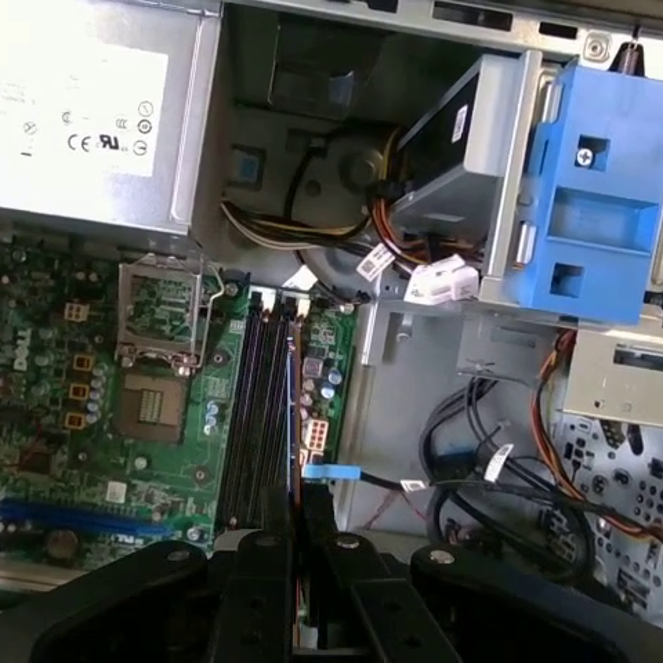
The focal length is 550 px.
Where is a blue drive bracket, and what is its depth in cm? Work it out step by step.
Pixel: (596, 181)
Edge pixels: (569, 315), (617, 73)
Apparent size = √((617 − 569)² + (315 − 73)²) = 247 px
True size ≈ 8.2 cm
Distance from the camera = focal length × true size ÷ apparent size = 550 × 8.2 ÷ 247 = 18.3 cm
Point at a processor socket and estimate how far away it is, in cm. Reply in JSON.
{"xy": [147, 410], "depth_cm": 34.1}
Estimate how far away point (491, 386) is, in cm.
33.7
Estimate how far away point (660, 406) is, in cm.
19.6
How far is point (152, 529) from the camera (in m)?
0.347
